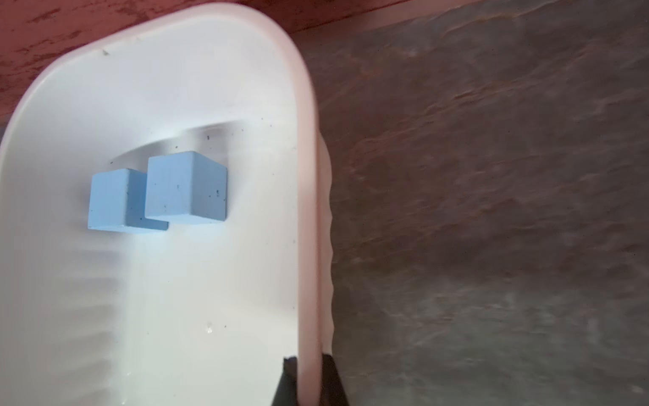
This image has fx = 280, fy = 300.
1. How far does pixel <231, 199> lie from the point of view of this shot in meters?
roughly 0.158 m
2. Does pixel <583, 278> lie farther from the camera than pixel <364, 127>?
no
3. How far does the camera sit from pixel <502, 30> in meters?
roughly 0.177 m
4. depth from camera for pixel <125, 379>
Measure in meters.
roughly 0.157 m
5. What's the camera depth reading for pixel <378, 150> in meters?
roughly 0.181 m
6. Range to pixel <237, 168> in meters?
roughly 0.159 m
